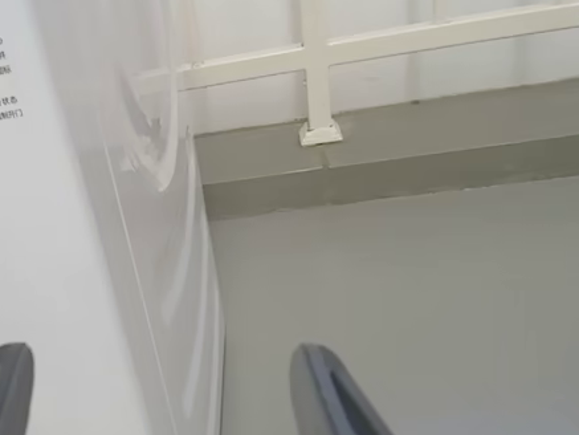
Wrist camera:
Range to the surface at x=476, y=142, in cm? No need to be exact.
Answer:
approximately 116cm
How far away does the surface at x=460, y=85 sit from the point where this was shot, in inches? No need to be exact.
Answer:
approximately 51in
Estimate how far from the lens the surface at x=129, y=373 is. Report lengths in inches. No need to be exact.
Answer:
approximately 14in
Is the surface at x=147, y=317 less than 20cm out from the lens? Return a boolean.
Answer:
false
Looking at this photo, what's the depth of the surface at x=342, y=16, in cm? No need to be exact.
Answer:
approximately 114cm
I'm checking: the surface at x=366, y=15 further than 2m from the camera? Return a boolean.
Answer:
false
